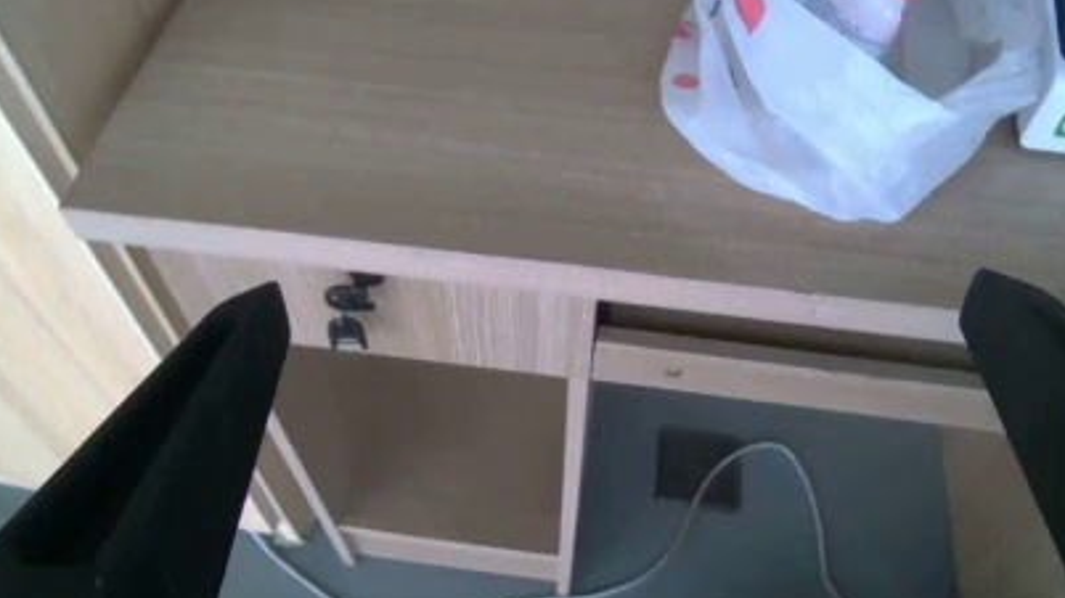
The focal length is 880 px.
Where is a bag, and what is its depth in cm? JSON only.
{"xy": [838, 128], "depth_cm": 46.0}
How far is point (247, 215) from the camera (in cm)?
49.9
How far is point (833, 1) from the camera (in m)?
0.49
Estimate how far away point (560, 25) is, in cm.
60.4
